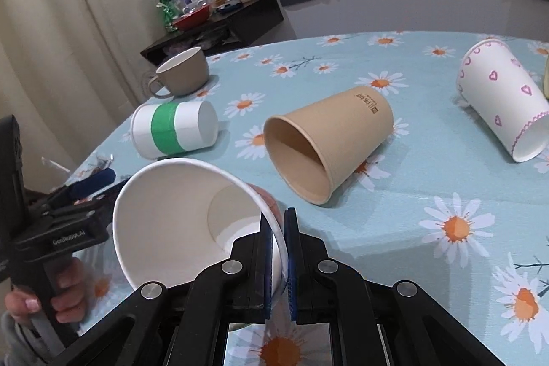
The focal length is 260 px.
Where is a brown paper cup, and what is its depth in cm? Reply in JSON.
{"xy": [328, 146], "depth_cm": 15.4}
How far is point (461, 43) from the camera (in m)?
0.310
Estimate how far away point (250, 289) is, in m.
0.072
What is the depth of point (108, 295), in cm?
17.9
